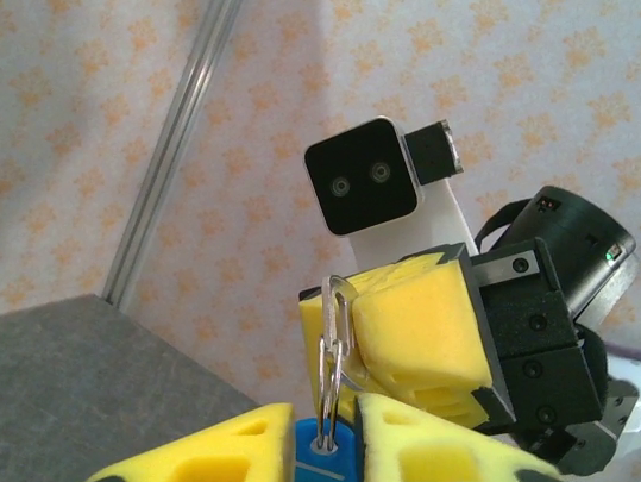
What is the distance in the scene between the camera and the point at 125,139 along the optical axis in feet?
2.561

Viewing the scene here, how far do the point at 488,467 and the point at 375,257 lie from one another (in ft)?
0.481

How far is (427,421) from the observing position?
77 millimetres

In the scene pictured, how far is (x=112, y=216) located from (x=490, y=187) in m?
0.647

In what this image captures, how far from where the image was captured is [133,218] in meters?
0.883

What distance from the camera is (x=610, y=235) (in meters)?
0.231

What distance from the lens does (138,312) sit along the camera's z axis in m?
0.933

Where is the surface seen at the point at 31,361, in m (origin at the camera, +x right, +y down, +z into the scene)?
(-0.403, 0.168, 0.649)

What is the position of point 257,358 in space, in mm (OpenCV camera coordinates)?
(-115, 216, 856)

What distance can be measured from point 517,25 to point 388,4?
0.652ft

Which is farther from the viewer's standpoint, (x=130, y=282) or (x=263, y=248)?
(x=130, y=282)

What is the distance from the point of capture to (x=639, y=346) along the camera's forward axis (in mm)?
659

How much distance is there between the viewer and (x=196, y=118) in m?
0.851

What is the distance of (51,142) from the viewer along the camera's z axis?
65.8cm

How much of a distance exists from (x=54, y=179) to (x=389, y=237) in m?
0.651

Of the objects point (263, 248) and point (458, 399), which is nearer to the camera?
point (458, 399)

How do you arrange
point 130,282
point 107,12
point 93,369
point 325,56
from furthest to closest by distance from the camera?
point 130,282 → point 325,56 → point 93,369 → point 107,12
